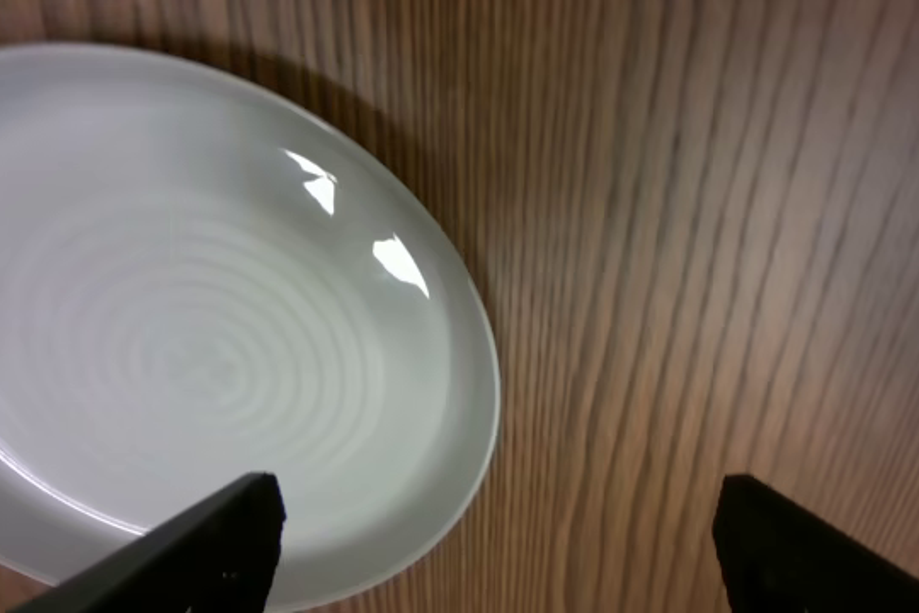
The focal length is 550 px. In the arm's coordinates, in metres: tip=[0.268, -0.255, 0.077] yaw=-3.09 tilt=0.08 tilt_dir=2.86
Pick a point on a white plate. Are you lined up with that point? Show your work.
White plate: at (220, 322)
Going straight down, the gripper lands at: (471, 306)
Gap right in the image ≈ -0.075 m
Gap up in the image ≈ -0.003 m
Image right, in the arm's axes = (cos(yaw), sin(yaw)) = (cos(-3.09), sin(-3.09)) = (-0.999, -0.052)
Image up, in the arm's axes = (-sin(yaw), cos(yaw)) = (0.052, -0.999)
Move = gap right × image right + gap up × image up = -0.075 × (-0.999, -0.052) + (-0.003) × (0.052, -0.999) = (0.075, 0.007) m
Target = tip + move = (0.268, -0.255) + (0.075, 0.007) = (0.343, -0.248) m
Length of the move = √(0.075² + 0.007²) = 0.075 m
Lined up (within 0.02 m)? 0.075 ≥ 0.02, so no
